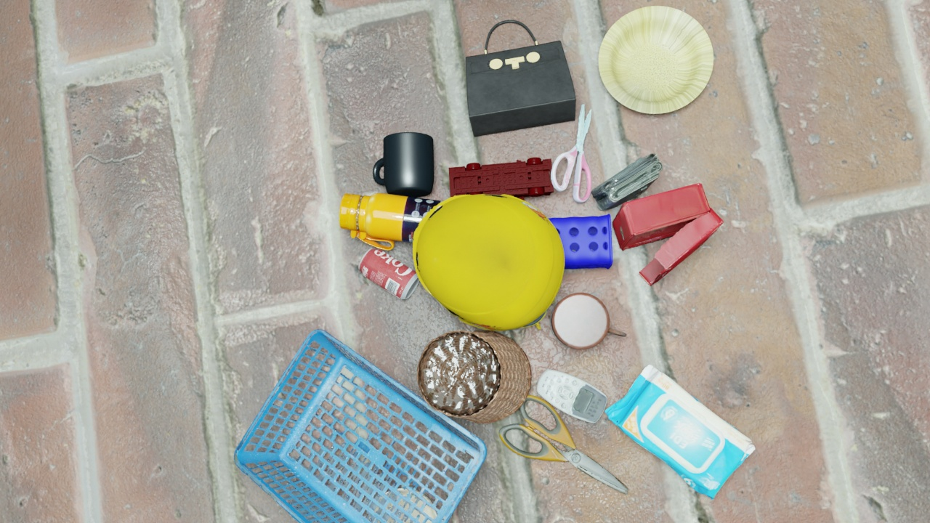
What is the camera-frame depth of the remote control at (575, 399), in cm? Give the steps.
Edges: (538, 380), (604, 411)
Physical size across the line of sight ≈ 11.9 cm
Size in pixels = √((604 - 538)² + (411 - 380)²) = 73 px
Focal length ≈ 670 px
Depth = focal length · physical size / size in pixels = 670 · 11.9 / 73 = 109.2 cm
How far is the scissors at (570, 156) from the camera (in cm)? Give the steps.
Edges: (583, 104), (582, 203)
Physical size across the line of sight ≈ 16.4 cm
Size in pixels = √((583 - 582)² + (203 - 104)²) = 99 px
Depth = focal length · physical size / size in pixels = 670 · 16.4 / 99 = 111.0 cm
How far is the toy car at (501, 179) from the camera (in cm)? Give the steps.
Edges: (449, 182), (550, 176)
Physical size across the line of sight ≈ 17.0 cm
Size in pixels = √((550 - 449)² + (182 - 176)²) = 101 px
Depth = focal length · physical size / size in pixels = 670 · 17.0 / 101 = 112.8 cm
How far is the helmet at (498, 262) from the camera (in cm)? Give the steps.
Edges: (412, 260), (565, 260)
Physical size across the line of sight ≈ 22.3 cm
Size in pixels = 565 - 412 = 153 px
Depth = focal length · physical size / size in pixels = 670 · 22.3 / 153 = 97.7 cm
